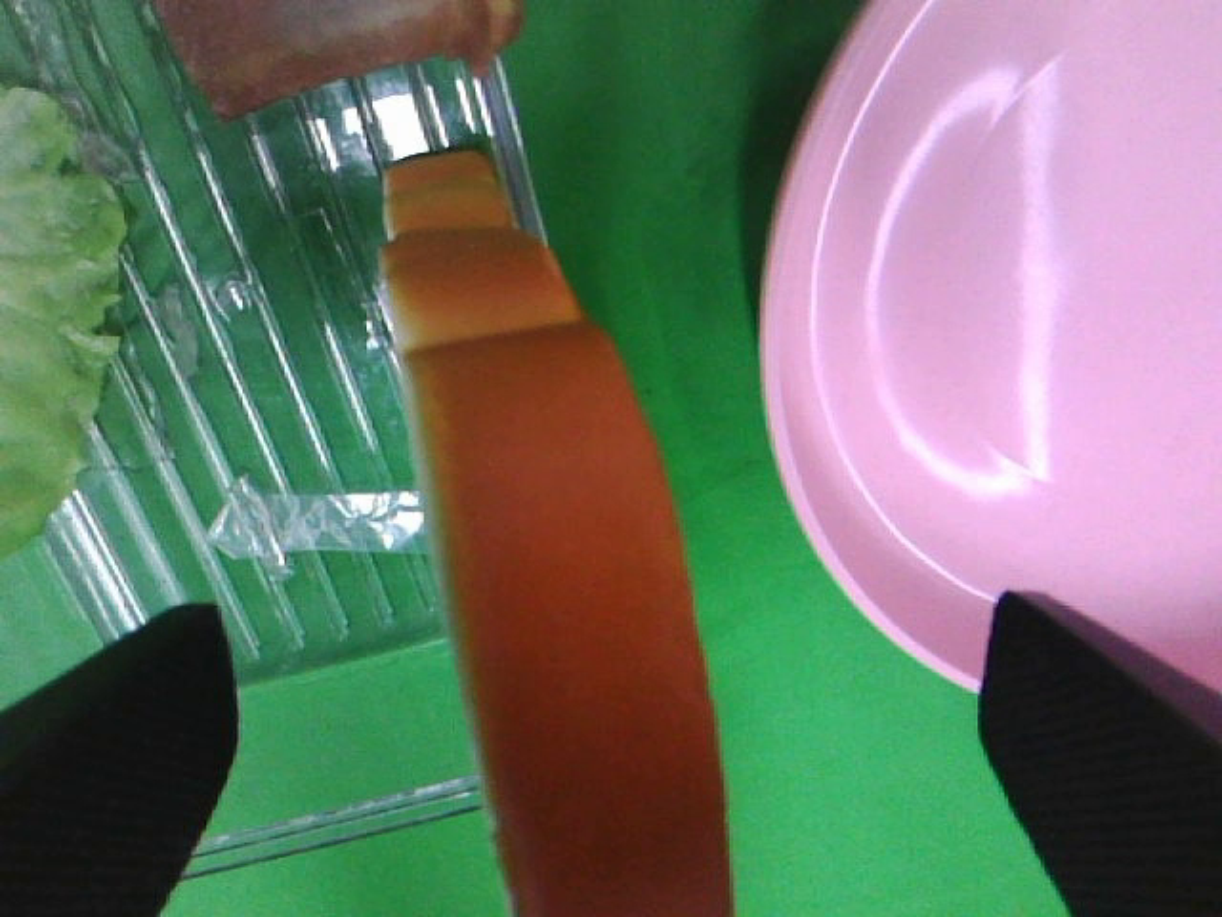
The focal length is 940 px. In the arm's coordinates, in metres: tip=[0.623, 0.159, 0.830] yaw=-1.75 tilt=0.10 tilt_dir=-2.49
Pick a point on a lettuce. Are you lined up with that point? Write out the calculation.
Lettuce: pixel (62, 211)
Going straight down, the gripper lands at: (570, 380)
Offset right in the picture ~ -0.100 m
Offset up in the picture ~ 0.035 m
Picture right, in the arm's axes = (cos(yaw), sin(yaw)) = (cos(-1.75), sin(-1.75)) = (-0.178, -0.984)
Picture up, in the arm's axes = (-sin(yaw), cos(yaw)) = (0.984, -0.178)
Move = offset right * picture right + offset up * picture up = -0.100 * (-0.178, -0.984) + 0.035 * (0.984, -0.178) = (0.052, 0.092) m
Target = tip + move = (0.623, 0.159) + (0.052, 0.092) = (0.675, 0.251) m
Distance to move = sqrt(0.052**2 + 0.092**2) = 0.106 m
Lined up (within 0.02 m)? 0.106 >= 0.02, so no
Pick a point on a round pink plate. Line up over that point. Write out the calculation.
Round pink plate: pixel (995, 277)
Going straight down, the gripper lands at: (570, 380)
Offset right in the picture ~ 0.090 m
Offset up in the picture ~ 0.024 m
Picture right, in the arm's axes = (cos(yaw), sin(yaw)) = (cos(-1.75), sin(-1.75)) = (-0.178, -0.984)
Picture up, in the arm's axes = (-sin(yaw), cos(yaw)) = (0.984, -0.178)
Move = offset right * picture right + offset up * picture up = 0.090 * (-0.178, -0.984) + 0.024 * (0.984, -0.178) = (0.008, -0.093) m
Target = tip + move = (0.623, 0.159) + (0.008, -0.093) = (0.631, 0.066) m
Distance to move = sqrt(0.008**2 + (-0.093)**2) = 0.093 m
Lined up to begin with (within 0.02 m)? 0.093 >= 0.02, so no
